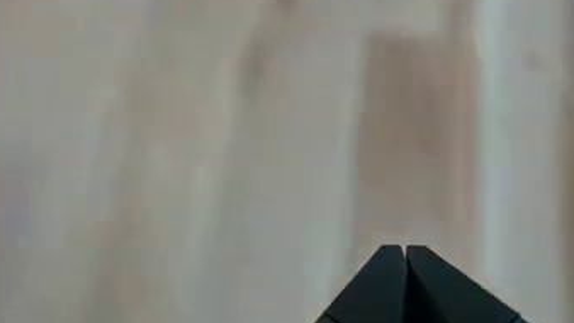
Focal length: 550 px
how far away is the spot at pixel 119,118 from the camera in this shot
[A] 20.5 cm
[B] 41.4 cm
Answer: A
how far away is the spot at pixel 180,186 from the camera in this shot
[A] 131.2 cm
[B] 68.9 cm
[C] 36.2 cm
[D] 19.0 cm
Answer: D
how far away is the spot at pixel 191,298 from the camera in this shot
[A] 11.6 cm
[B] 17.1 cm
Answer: B
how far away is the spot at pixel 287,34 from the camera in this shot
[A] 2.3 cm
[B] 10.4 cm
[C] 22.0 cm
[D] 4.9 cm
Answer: C
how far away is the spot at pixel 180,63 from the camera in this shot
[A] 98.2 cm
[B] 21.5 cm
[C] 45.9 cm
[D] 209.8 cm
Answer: B
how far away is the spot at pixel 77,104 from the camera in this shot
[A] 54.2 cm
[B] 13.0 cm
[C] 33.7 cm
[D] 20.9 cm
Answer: D
